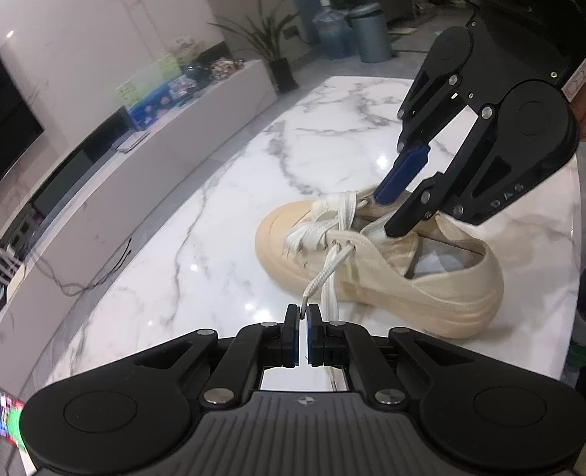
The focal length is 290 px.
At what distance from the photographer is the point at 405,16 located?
238.1 centimetres

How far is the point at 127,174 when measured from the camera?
1.186 metres

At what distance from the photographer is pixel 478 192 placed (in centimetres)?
12.2

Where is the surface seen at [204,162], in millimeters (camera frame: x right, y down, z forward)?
(-474, -402, 1471)

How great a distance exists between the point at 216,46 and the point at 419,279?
5.968 feet

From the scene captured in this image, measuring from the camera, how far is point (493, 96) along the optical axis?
0.111 metres

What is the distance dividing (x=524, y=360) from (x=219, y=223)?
41.6 cm

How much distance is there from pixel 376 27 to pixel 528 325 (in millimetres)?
2004

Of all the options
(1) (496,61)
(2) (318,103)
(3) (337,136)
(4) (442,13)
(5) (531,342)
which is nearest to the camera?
(1) (496,61)

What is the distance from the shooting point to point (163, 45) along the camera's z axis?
125.3 centimetres

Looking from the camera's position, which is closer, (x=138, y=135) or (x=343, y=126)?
(x=343, y=126)

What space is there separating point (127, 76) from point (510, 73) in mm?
1665

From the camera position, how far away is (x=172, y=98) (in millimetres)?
1338

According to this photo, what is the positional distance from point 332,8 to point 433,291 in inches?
94.36

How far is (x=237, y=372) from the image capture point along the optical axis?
7.2 centimetres

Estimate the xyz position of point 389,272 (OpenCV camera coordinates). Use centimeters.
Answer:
(6.6, 2.4, 19.2)

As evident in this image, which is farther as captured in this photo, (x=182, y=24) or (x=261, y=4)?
(x=261, y=4)

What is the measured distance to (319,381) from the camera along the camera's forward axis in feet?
0.772

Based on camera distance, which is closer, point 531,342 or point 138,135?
point 531,342

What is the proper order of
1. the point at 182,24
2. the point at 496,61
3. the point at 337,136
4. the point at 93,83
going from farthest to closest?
the point at 182,24, the point at 93,83, the point at 337,136, the point at 496,61

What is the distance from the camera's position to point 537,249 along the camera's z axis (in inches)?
8.99

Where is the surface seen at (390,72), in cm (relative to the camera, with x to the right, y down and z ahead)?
(59.5, -102.9, 152.0)

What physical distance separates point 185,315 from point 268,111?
5.063 ft
